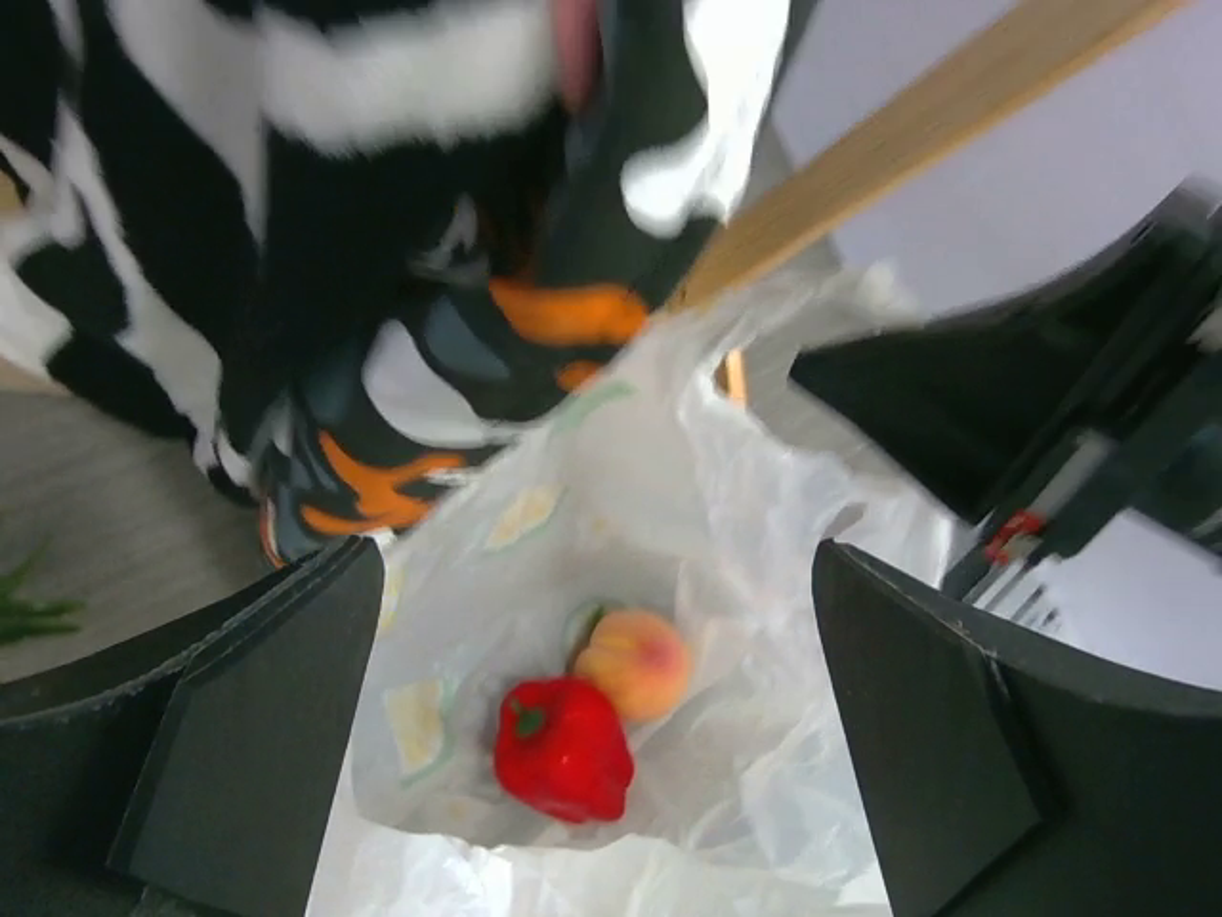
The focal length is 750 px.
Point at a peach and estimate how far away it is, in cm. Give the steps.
Pixel: (636, 663)
Opposite edges: (597, 623), (678, 701)
Size in pixels = √((678 − 597)² + (701 − 623)²) = 112 px
Actual size ≈ 7.3 cm
Distance from the camera = focal length × actual size / size in pixels = 750 × 7.3 / 112 = 48.9 cm
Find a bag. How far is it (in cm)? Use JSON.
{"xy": [764, 499], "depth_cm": 35.2}
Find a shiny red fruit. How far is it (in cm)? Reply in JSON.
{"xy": [564, 749], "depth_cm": 42.9}
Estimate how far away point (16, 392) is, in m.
0.393
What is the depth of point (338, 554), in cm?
12.9
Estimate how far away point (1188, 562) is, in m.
0.689
